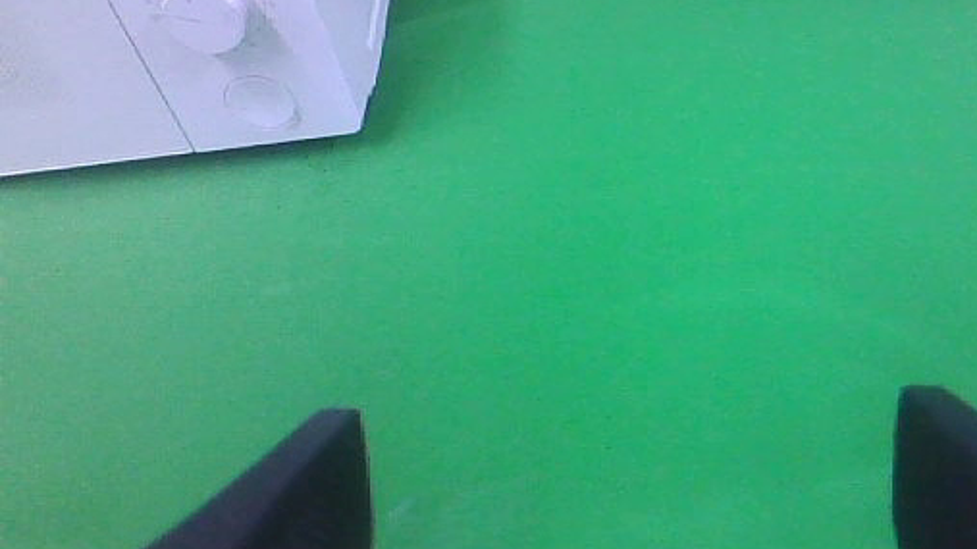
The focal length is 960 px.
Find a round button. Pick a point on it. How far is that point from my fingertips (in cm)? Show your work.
Where the fingertips would meet: pixel (618, 462), depth: about 12.0 cm
Round button: pixel (259, 101), depth: about 50.5 cm
Forward = object depth - fingertip depth = 50.5 - 12.0 = 38.5 cm
Right of the fingertips: about -18.7 cm
Down from the fingertips: about -8.9 cm
Total distance = sqrt(forward^2 + right^2 + down^2) = sqrt(38.5^2 + (-18.7)^2 + (-8.9)^2) = 43.7 cm
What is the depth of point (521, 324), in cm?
44.9
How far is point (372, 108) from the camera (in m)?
0.565
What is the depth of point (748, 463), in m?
0.392
